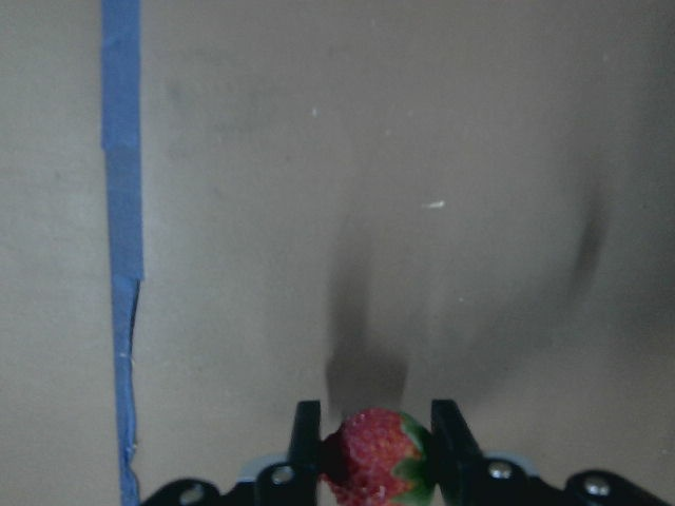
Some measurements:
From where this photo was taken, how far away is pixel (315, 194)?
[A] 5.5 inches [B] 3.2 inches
A
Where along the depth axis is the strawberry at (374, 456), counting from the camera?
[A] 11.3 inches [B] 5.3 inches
B
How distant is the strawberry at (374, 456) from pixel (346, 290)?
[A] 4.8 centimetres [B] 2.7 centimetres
A
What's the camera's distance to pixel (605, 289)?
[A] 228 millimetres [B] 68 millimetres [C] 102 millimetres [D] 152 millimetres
D
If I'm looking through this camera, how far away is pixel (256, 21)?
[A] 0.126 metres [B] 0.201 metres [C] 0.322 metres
A
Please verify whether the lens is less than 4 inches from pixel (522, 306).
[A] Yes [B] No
B
